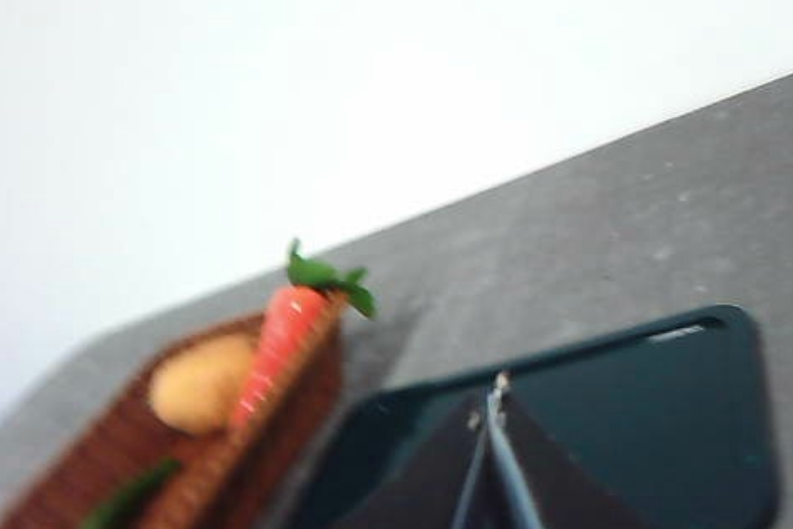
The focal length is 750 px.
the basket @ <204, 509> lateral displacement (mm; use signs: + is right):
-143
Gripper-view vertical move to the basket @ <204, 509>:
down
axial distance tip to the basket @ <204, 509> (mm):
207
